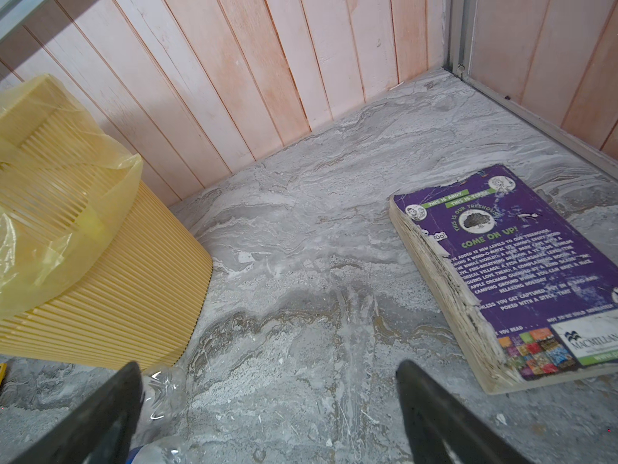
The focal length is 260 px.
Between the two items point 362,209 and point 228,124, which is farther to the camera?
point 228,124

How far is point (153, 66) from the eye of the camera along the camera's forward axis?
0.41m

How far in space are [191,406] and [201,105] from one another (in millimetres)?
472

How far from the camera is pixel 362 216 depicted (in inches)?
15.01

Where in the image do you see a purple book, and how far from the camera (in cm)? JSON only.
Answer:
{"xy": [516, 273], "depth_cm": 26.4}

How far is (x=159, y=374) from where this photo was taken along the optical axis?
12.23 inches

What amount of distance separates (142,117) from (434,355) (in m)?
0.58

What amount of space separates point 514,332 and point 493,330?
1.7 centimetres

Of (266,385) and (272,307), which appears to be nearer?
(266,385)

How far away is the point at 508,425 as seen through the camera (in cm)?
23.3

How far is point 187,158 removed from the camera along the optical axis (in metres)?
0.54

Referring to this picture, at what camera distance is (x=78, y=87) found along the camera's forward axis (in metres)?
0.40

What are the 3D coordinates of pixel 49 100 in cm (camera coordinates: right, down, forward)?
(-23.0, -11.0, 19.5)

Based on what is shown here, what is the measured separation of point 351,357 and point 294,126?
0.43 meters

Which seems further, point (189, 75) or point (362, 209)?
point (189, 75)

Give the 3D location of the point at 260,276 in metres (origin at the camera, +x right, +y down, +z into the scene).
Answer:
(-0.075, 0.062, 0.381)

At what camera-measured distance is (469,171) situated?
367mm

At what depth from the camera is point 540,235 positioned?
0.28 meters
